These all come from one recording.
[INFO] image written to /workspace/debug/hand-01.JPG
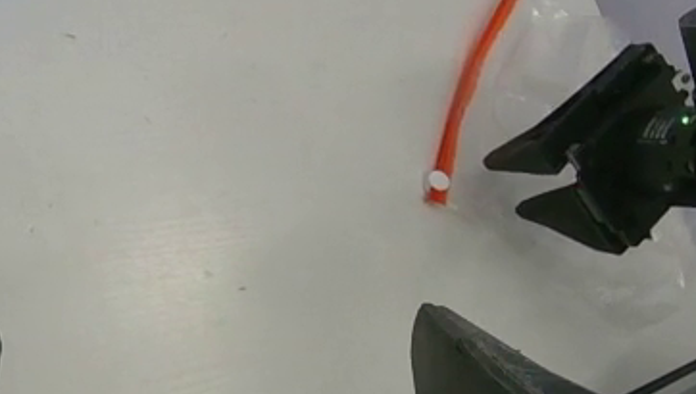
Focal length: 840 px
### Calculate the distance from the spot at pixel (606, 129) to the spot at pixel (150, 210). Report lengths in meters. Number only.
0.274

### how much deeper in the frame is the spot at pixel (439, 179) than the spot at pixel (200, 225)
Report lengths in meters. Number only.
0.144

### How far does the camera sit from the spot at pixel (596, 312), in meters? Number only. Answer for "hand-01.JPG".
0.683

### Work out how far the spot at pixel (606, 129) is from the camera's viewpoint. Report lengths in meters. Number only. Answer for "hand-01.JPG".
0.523

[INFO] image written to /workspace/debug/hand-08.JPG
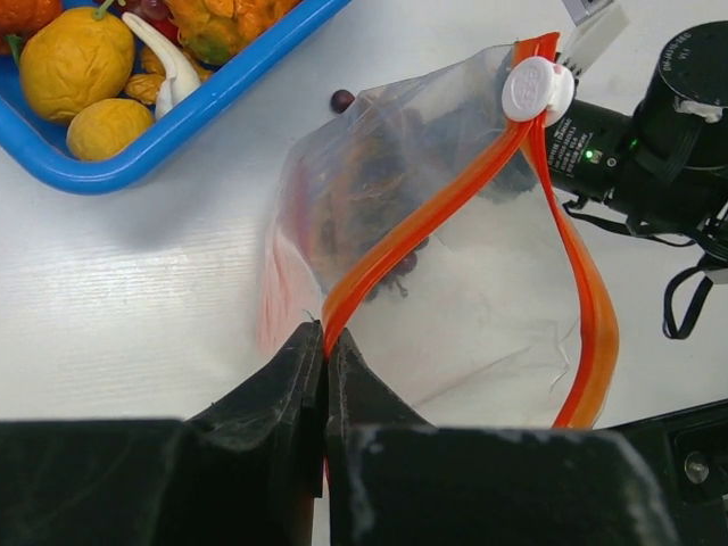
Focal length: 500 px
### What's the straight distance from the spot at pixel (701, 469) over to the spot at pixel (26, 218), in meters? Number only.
0.649

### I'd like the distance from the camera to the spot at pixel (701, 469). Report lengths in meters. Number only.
0.497

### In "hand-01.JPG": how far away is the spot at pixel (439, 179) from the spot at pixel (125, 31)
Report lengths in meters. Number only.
0.246

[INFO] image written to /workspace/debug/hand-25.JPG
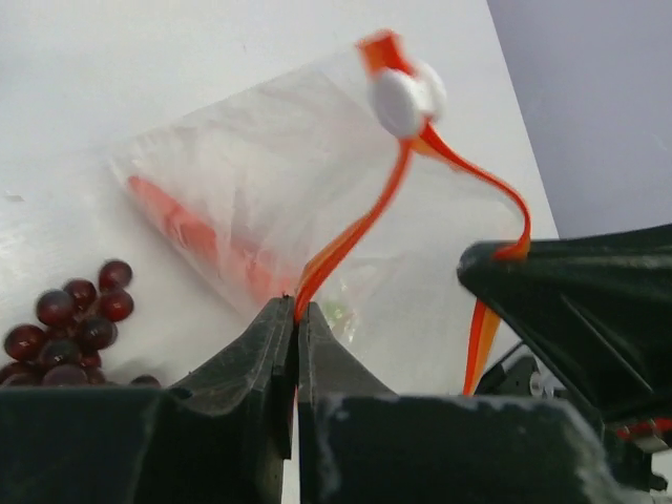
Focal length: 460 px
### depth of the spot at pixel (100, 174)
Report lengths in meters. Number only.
0.292

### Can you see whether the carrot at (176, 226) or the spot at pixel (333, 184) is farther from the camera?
spot at pixel (333, 184)

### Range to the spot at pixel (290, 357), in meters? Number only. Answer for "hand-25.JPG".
0.104

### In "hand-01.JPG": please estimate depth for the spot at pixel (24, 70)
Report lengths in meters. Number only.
0.417

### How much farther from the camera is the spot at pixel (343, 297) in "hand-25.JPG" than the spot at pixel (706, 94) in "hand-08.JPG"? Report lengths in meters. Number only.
0.177

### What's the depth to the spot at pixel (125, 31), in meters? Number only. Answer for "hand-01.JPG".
0.470

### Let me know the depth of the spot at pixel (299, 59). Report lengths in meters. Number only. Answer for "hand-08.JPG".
0.437

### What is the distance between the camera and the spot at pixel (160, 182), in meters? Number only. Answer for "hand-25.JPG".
0.315

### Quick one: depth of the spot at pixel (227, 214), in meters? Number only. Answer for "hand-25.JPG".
0.344

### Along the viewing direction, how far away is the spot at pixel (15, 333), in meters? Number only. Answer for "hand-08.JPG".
0.349

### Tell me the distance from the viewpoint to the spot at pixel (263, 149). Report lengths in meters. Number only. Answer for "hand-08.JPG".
0.418

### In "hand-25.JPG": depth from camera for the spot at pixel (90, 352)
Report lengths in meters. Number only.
0.257

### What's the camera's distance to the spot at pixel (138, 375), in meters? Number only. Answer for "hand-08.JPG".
0.369

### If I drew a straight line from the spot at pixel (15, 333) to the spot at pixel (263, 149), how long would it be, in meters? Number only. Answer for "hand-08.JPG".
0.237

